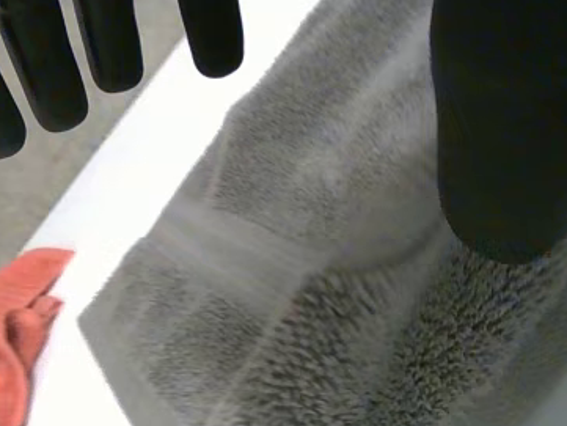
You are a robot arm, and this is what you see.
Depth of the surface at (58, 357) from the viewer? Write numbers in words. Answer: Fifteen inches
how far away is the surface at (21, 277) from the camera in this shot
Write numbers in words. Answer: Nineteen inches
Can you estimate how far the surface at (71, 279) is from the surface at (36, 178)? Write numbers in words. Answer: Nine inches
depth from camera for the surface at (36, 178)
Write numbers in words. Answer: Twenty-four inches
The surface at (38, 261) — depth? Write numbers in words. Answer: Nineteen inches
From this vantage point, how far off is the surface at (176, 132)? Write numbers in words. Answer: Nineteen inches
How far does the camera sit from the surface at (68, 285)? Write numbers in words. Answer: Seventeen inches
